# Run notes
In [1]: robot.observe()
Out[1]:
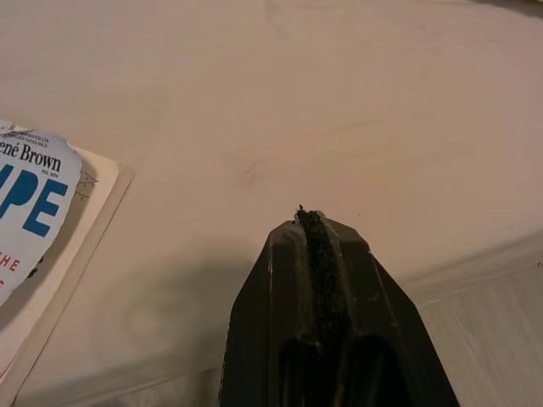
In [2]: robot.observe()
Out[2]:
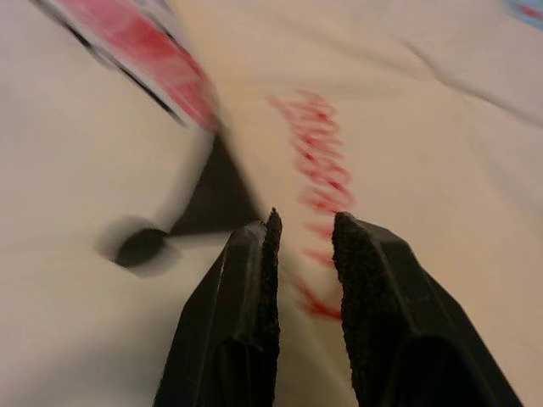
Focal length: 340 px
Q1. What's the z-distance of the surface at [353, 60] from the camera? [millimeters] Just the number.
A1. 219

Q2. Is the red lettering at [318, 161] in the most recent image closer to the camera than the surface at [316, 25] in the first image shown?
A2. Yep

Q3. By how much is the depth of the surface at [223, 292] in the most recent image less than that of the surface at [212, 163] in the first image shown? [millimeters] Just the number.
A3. 208

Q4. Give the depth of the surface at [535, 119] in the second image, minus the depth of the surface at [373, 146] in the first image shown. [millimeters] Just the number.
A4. -84

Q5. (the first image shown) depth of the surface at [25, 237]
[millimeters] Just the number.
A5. 234

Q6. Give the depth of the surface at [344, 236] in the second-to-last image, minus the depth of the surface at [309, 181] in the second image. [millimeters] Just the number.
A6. -77

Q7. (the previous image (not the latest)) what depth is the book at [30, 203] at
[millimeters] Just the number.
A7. 243

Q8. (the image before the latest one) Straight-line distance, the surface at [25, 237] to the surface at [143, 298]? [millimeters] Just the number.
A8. 91

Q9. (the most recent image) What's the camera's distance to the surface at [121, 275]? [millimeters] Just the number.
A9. 107

